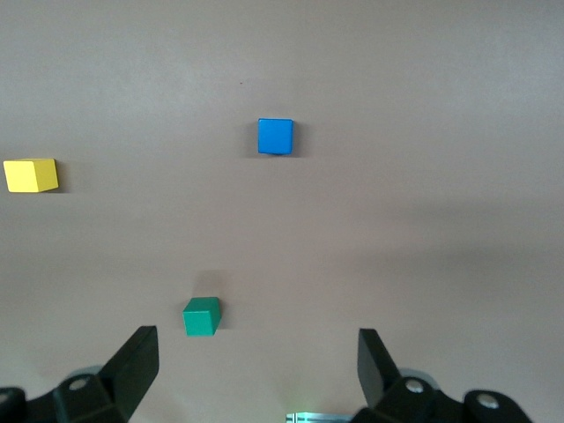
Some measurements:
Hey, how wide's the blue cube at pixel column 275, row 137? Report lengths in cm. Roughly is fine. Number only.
5
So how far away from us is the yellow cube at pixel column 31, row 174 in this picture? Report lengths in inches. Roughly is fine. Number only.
21
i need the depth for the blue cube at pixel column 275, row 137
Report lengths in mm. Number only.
498
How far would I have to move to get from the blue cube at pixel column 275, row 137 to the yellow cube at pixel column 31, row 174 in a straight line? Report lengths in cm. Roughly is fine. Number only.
39
